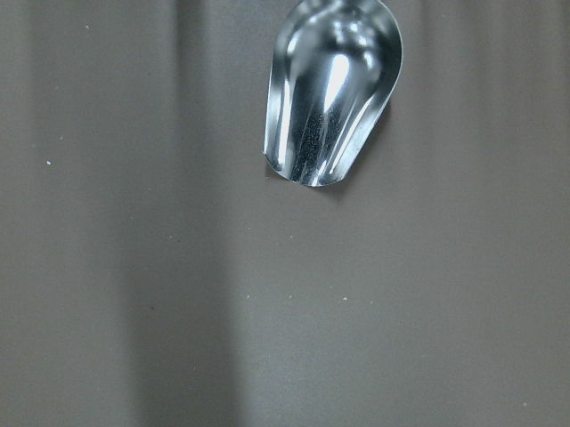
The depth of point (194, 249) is 34.5 centimetres.
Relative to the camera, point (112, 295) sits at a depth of 34.4 centimetres.
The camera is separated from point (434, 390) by 34.8 centimetres.
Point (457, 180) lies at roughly 34.7 centimetres from the camera.
